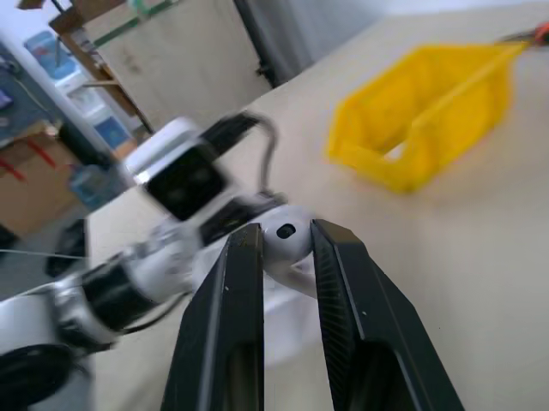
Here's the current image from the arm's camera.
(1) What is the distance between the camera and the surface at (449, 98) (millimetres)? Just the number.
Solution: 310
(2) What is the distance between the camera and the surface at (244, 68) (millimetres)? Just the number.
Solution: 895
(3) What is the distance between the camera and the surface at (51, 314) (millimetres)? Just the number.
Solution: 263
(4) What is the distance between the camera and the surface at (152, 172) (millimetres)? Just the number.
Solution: 191
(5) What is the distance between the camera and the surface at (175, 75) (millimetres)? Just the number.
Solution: 842
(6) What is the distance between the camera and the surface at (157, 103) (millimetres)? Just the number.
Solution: 846
